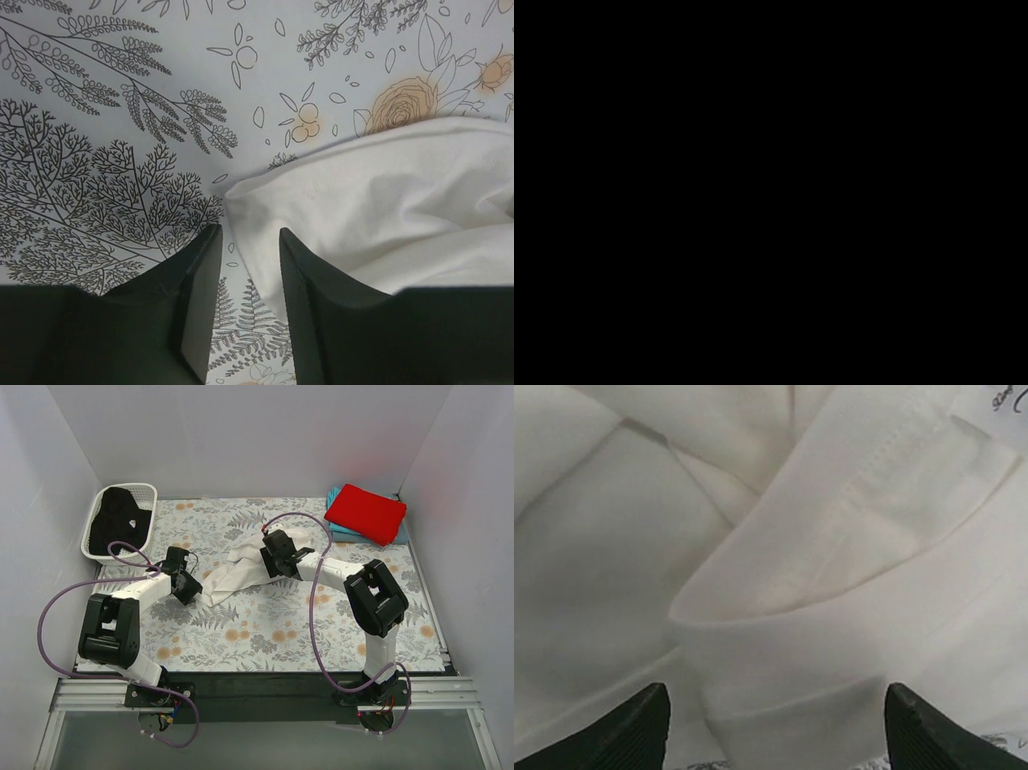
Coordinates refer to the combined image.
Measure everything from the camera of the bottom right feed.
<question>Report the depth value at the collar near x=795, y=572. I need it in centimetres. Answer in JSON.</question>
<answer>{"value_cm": 15.7}</answer>
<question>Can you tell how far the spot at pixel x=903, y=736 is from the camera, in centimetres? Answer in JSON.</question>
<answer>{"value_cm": 12.2}</answer>
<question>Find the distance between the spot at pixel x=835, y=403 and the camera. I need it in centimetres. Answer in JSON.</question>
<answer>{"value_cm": 14.4}</answer>
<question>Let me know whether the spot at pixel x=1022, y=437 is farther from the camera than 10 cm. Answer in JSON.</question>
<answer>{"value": true}</answer>
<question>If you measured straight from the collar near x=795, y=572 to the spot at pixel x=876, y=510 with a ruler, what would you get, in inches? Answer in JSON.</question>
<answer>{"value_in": 1.1}</answer>
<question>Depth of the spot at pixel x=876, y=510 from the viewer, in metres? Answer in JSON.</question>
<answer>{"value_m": 0.154}</answer>
